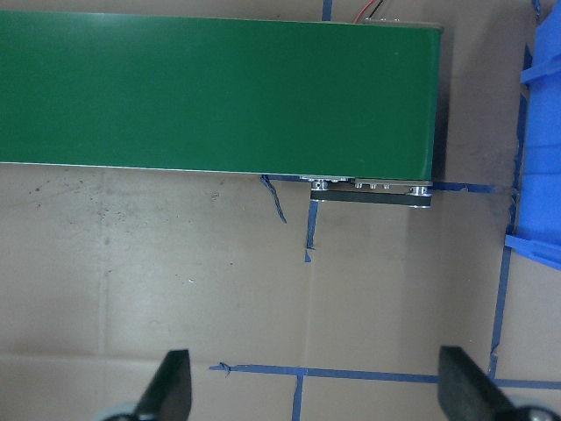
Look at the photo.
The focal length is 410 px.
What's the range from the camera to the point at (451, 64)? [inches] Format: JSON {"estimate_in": 18.6}
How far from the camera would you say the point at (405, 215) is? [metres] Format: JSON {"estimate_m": 0.487}
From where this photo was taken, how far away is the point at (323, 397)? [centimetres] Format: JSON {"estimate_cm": 50.8}
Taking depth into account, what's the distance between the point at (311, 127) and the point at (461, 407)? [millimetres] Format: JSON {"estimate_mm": 317}
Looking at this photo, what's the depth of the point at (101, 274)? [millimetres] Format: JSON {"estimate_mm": 493}
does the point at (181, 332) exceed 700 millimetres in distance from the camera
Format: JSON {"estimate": false}
